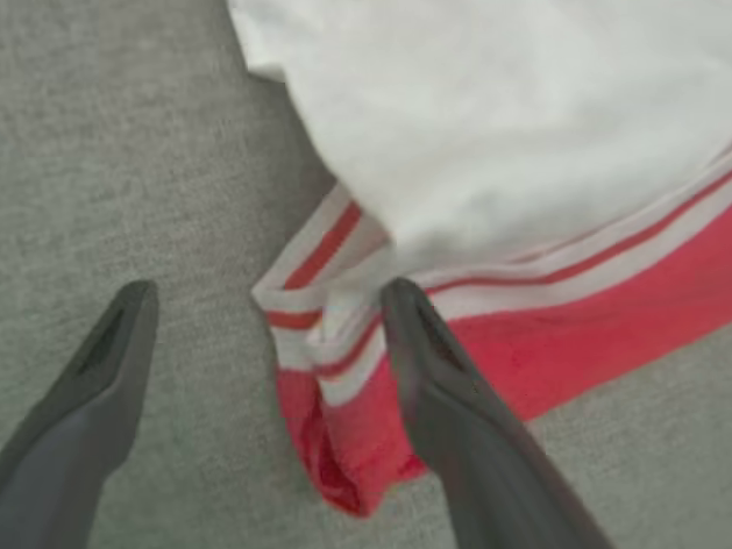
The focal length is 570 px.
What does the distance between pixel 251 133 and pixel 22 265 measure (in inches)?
2.17

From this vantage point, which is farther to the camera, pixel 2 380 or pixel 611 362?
pixel 611 362

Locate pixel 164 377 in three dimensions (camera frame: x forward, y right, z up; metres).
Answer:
(0.113, -0.041, -0.022)

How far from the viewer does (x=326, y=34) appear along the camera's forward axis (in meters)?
0.12

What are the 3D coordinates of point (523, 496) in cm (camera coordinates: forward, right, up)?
(7.1, 1.8, -2.6)

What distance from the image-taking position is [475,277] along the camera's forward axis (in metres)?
0.13

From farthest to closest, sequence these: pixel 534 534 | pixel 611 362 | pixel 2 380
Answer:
pixel 611 362
pixel 2 380
pixel 534 534

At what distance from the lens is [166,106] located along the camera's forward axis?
0.11 metres

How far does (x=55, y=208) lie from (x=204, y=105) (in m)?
0.04

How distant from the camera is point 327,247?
122mm

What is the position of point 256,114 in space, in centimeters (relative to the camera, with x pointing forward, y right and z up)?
(12.0, -2.3, 3.5)

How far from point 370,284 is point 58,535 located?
0.07 m

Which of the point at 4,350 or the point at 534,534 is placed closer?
the point at 534,534

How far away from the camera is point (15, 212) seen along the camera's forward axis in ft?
0.34

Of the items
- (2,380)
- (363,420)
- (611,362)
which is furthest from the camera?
(611,362)

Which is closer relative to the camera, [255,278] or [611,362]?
[255,278]

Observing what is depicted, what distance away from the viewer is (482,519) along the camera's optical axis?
0.07 meters

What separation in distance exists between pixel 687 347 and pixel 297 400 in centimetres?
10.2

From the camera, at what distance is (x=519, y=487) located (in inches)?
2.83

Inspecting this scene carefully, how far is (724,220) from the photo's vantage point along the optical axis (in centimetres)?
15.0

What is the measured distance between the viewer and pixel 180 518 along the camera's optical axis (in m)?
0.12
